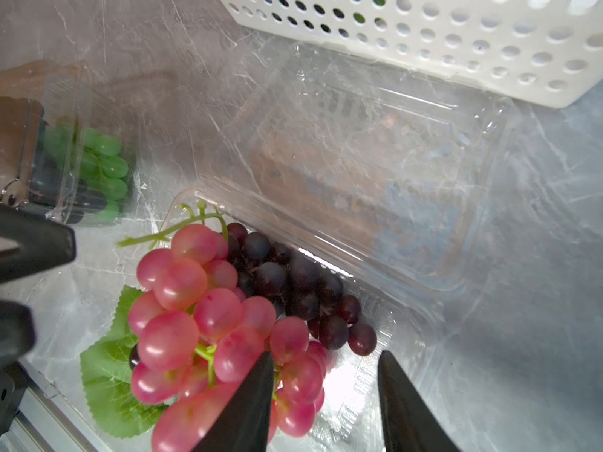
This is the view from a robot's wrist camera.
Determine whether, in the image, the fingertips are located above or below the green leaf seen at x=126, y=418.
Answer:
Above.
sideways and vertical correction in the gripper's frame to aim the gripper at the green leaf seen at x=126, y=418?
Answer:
112 mm to the left; 68 mm down.
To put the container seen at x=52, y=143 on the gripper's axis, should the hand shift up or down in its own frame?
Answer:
Up.
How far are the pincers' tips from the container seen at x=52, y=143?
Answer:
252 mm.
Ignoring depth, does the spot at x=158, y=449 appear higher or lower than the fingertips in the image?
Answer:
Lower.
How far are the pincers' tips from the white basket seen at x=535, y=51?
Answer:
175 mm.
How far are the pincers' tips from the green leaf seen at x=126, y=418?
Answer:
133 mm.
